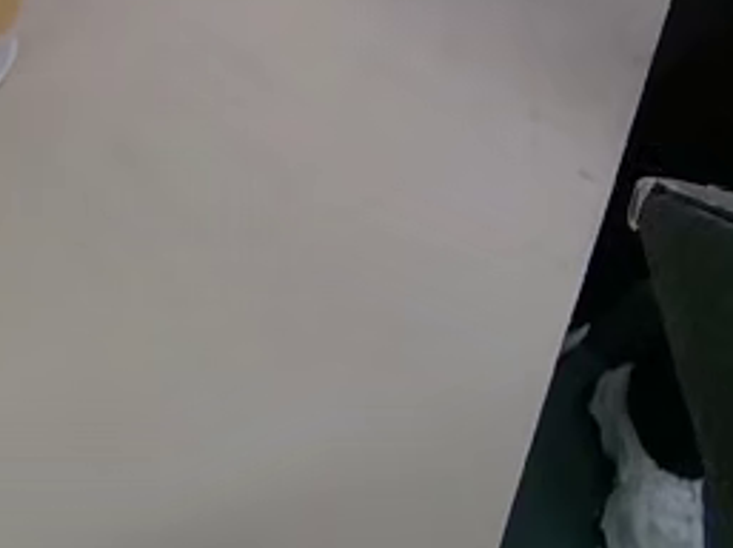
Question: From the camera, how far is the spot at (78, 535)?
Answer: 7.9 inches

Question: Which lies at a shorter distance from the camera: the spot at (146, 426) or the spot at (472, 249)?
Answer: the spot at (146, 426)

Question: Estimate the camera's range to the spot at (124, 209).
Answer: 10.0 inches

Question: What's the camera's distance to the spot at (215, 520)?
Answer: 8.6 inches

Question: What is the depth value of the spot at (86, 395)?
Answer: 8.7 inches

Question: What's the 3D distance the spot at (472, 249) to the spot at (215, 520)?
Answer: 4.6 inches

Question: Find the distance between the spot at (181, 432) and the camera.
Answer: 8.9 inches

